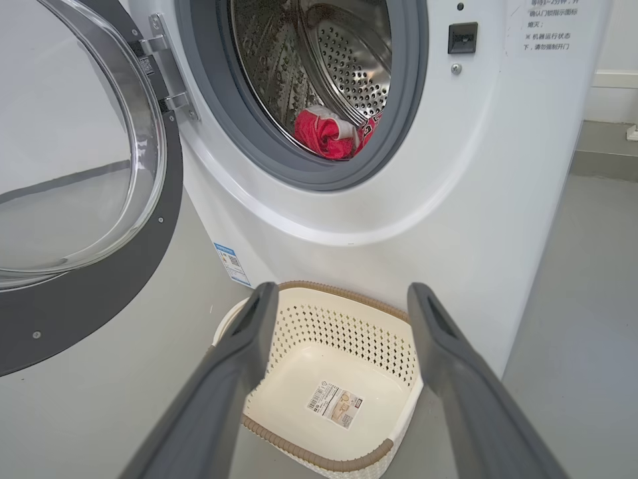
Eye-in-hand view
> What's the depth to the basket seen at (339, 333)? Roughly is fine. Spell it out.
five hundred sixty-six millimetres
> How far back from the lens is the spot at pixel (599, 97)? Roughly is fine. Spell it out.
nine hundred seventy-two millimetres
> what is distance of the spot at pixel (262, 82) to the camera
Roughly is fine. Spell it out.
five hundred forty-five millimetres
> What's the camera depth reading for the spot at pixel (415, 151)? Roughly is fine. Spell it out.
three hundred forty-four millimetres
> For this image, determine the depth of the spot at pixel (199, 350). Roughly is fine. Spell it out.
six hundred sixty-four millimetres
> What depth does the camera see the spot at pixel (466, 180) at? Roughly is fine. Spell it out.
three hundred seven millimetres
